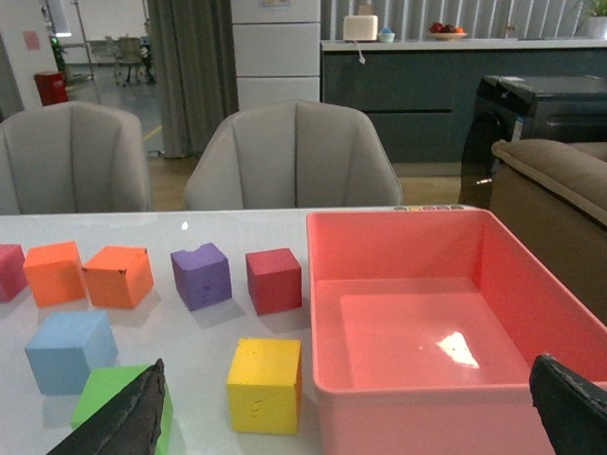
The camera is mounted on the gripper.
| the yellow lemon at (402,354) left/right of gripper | not in view |
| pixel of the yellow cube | (265,383) |
